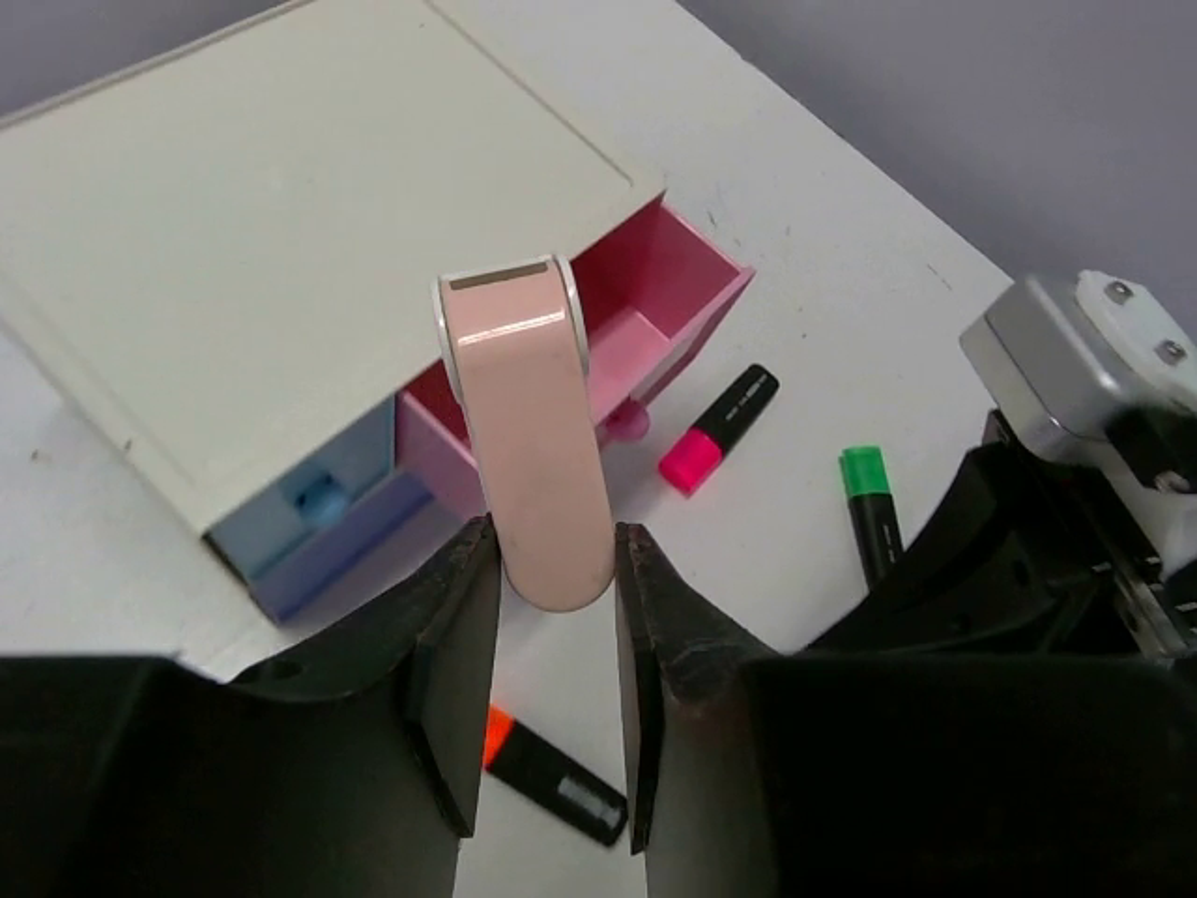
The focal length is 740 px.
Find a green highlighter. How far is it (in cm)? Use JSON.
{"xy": [868, 500], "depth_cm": 45.1}
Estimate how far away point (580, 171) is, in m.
0.314
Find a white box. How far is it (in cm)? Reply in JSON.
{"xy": [281, 204], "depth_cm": 27.5}
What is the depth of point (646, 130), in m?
0.559
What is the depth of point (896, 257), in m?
0.563
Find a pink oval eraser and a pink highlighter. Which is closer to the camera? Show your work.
Pink oval eraser: at (524, 420), depth ≈ 13.7 cm
Pink highlighter: at (719, 427), depth ≈ 44.6 cm
Comparison: 13.7 < 44.6
Closer: pink oval eraser
